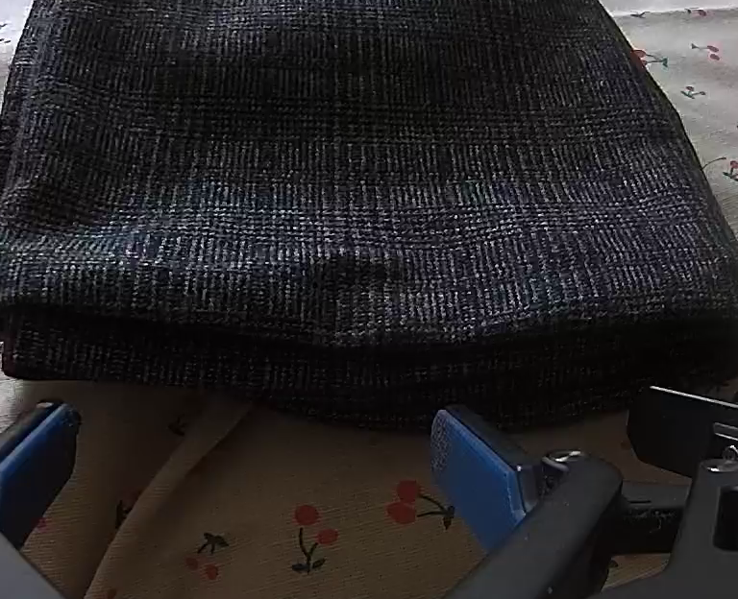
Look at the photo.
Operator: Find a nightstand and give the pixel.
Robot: Not visible.
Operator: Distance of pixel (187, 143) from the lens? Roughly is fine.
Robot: 20 cm.
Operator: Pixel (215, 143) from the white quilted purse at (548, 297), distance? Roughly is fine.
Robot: White quilted purse not visible.
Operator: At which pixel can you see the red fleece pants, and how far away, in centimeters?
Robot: Not in this picture.
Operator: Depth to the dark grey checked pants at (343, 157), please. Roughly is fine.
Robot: 21 cm.
